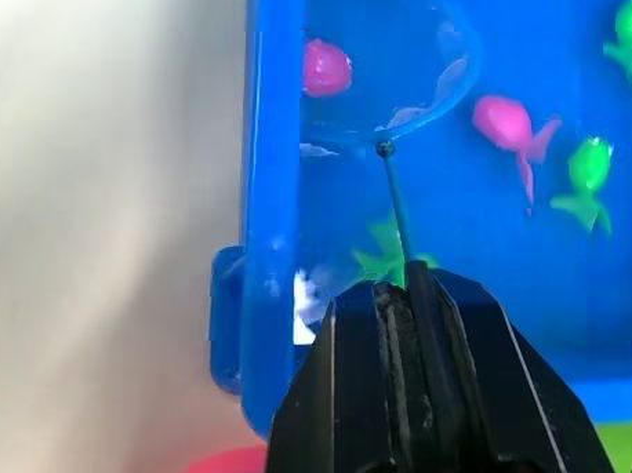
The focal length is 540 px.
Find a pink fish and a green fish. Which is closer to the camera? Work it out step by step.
Pink fish: pixel (327, 64), depth ≈ 18.5 cm
Green fish: pixel (591, 160), depth ≈ 21.6 cm
Comparison: 18.5 < 21.6
Closer: pink fish
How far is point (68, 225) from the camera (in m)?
0.163
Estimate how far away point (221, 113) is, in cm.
18.1
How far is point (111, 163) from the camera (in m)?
0.169
